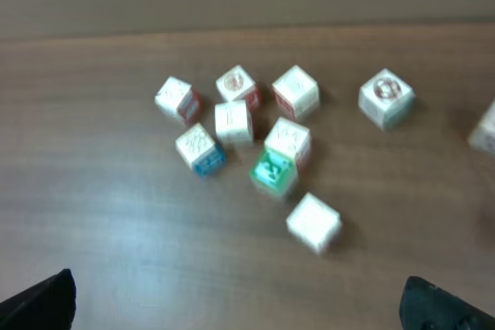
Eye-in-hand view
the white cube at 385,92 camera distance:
284 mm
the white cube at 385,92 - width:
46 mm
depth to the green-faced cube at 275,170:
283 mm
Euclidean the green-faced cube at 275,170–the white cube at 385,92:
114 mm
